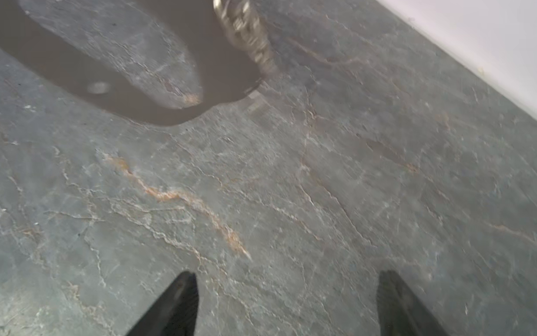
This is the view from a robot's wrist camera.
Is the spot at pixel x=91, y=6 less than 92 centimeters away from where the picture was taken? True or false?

true

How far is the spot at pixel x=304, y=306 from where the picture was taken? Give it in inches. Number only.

10.7

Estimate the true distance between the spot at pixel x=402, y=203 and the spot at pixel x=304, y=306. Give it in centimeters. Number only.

14.1

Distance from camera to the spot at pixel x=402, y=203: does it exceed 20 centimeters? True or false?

true

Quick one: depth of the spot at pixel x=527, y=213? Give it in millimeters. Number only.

318

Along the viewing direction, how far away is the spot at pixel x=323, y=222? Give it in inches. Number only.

11.9

